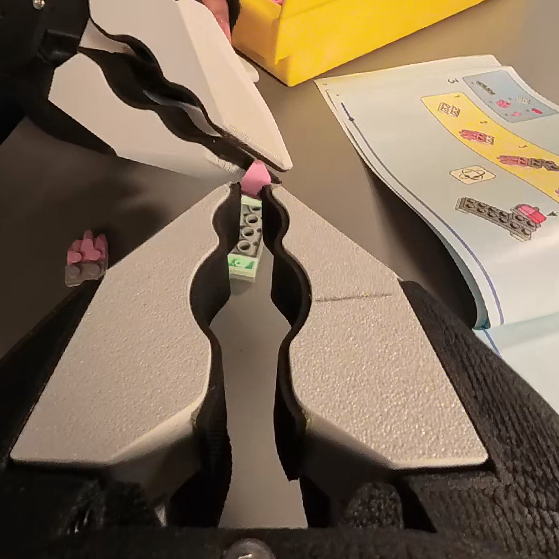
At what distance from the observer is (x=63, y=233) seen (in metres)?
0.220

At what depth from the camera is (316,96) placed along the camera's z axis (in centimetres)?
28.9

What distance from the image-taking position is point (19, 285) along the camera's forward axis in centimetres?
20.3

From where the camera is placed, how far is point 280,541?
0.056m

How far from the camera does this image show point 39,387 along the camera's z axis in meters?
0.075

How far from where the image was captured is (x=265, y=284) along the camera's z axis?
21.1 cm

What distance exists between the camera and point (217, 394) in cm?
7.7

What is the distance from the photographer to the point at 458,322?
90 millimetres

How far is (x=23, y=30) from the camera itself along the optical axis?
0.176 m
